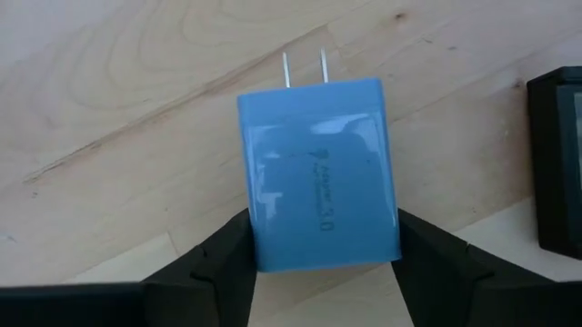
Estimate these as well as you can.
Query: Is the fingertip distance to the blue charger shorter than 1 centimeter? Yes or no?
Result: no
